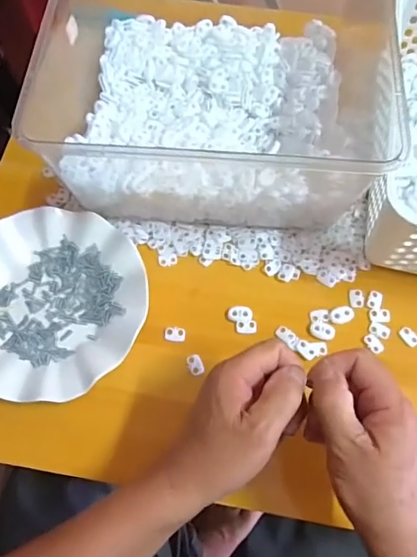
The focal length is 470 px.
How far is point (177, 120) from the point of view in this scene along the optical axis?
0.496 m

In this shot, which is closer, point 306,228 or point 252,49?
point 306,228

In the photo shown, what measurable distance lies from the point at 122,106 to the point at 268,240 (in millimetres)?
218

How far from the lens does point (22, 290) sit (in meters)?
0.451

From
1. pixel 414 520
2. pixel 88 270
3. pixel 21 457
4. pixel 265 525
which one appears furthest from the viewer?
pixel 265 525

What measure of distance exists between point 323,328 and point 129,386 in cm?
18.7

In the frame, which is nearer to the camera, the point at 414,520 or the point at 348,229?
the point at 414,520

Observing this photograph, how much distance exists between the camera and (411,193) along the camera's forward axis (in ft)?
1.531

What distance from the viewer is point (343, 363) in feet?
1.079

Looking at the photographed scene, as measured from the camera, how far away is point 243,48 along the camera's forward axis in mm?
534

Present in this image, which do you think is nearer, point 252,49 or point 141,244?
point 141,244

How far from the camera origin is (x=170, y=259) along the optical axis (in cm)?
46.8

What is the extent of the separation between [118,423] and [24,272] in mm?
174

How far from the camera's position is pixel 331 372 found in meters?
0.322

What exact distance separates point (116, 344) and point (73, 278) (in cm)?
8.3

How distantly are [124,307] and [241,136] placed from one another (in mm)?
225

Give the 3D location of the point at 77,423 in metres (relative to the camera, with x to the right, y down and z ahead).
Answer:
(-0.114, 0.126, 0.406)

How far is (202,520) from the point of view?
0.791 meters

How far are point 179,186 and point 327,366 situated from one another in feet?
0.690

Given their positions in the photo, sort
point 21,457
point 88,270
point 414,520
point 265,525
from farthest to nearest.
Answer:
1. point 265,525
2. point 88,270
3. point 21,457
4. point 414,520

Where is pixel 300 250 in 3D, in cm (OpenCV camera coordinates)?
(9.2, -2.8, 46.9)

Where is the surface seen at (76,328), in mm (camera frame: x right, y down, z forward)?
(-122, 47, 435)

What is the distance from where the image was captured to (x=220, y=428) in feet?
0.999
